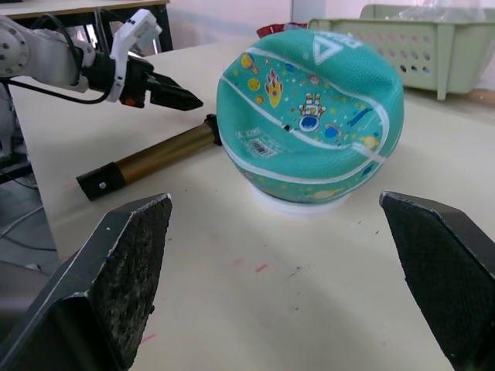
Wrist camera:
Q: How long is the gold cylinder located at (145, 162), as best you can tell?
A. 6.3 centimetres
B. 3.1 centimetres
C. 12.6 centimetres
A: C. 12.6 centimetres
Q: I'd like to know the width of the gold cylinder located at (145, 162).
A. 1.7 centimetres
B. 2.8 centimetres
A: B. 2.8 centimetres
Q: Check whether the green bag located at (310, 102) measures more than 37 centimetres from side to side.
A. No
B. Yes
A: A. No
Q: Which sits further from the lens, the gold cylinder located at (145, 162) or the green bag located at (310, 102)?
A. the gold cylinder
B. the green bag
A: A. the gold cylinder
